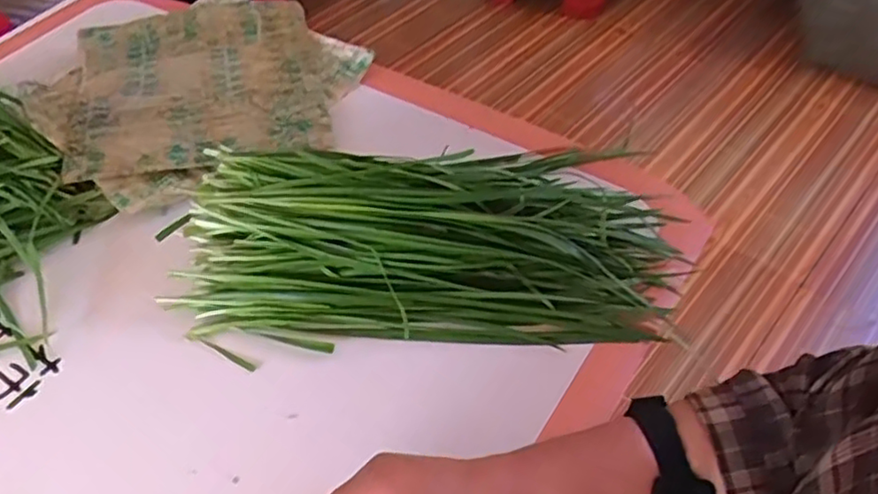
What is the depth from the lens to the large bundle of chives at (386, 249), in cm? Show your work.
Opposite edges: (157, 239), (662, 239)
Real size across the view ≈ 38.9 cm
Size in the image = 662 − 157 = 505 px
Focal length ≈ 660 px
Distance from the camera = focal length × real size / size in the image = 660 × 38.9 / 505 = 50.8 cm
